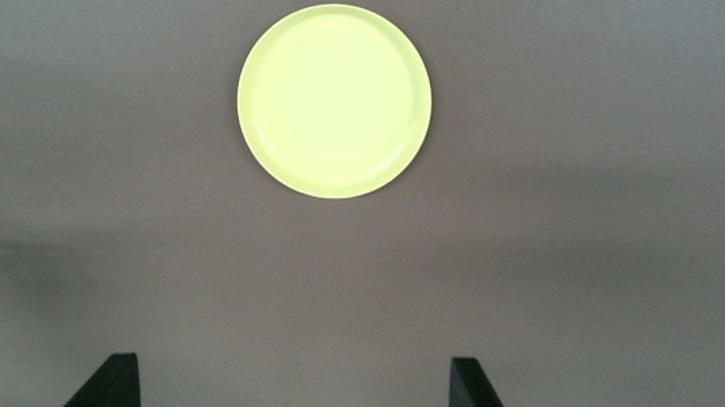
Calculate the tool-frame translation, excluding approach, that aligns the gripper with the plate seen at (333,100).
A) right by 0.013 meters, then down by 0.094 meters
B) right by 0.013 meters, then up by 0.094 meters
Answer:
B
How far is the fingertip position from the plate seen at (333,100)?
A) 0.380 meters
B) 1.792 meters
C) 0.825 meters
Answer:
A
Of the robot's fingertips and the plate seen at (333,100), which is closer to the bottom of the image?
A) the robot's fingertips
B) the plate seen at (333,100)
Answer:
A
